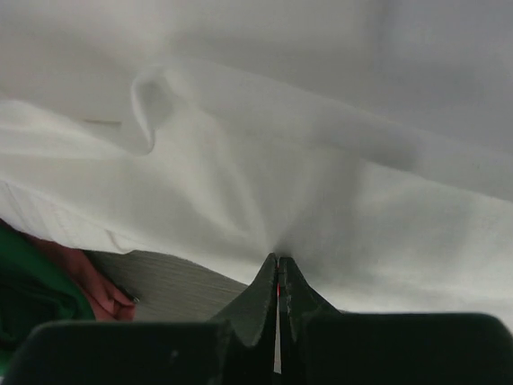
Q1. If the robot turns its camera a little to the right, does the white cloth at (386, 144) move toward the middle of the view?
A1. yes

Q2. Which direction, right or left, would you tug the white cloth at (386, 144) to get it farther from the middle of the image?
A2. right

Q3. If the green cloth at (39, 294) were pushed directly away from the centre of the photo, which way would it move in the image, left or right?
A3. left

Q4. Between saying the green cloth at (39, 294) is on the photo's right and saying it is on the photo's left, which is the mistake, the second or the first?
A4. the first

